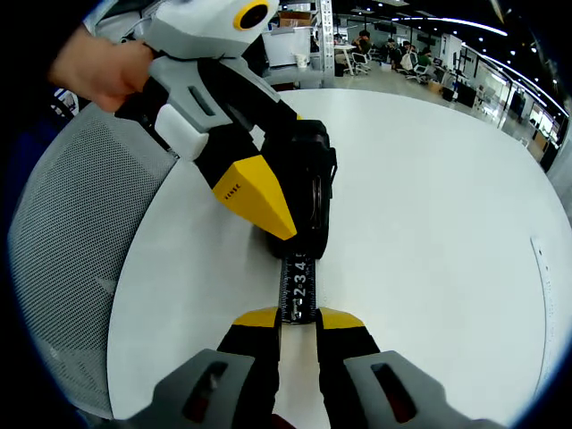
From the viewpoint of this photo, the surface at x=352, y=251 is 5.8 inches away.
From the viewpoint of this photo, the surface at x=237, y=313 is 5.0 inches away.
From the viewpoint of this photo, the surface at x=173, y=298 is 5.4 inches away.
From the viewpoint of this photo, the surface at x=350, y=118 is 10.9 inches away.
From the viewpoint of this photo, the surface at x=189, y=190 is 8.5 inches away.
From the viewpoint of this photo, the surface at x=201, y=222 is 7.2 inches away.
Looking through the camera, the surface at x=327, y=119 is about 11.0 inches away.
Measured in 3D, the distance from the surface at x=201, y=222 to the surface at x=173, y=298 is 3.2 inches.
